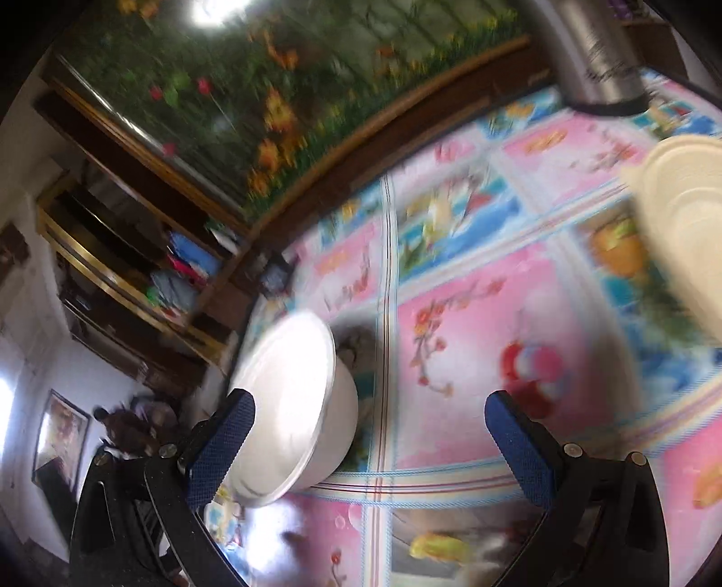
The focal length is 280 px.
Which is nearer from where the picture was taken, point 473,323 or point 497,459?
point 497,459

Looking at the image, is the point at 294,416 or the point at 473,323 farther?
the point at 294,416

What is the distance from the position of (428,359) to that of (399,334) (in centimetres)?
3.7

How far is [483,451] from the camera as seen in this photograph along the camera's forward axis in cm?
11.7

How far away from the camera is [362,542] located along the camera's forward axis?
0.124 m

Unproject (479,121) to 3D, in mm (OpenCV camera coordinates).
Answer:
(151, -257, 292)

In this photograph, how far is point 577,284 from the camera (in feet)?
0.404

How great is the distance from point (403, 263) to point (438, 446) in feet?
0.524

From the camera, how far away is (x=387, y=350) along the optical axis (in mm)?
202

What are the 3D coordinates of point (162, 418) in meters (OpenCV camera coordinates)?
(-2.412, 1.267, 2.416)

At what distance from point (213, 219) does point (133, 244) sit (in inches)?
41.70

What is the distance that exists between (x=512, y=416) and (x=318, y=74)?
44.71 inches

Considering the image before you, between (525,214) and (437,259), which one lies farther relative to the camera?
(437,259)

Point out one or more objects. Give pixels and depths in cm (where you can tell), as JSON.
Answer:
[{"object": "white bowl", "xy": [293, 411], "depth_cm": 22.2}, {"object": "steel flask", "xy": [596, 54]}, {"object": "cream bowl", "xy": [682, 226]}]

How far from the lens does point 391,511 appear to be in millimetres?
128

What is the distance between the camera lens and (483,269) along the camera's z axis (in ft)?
0.585

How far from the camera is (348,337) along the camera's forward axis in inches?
9.57

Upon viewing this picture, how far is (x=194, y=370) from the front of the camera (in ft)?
10.392
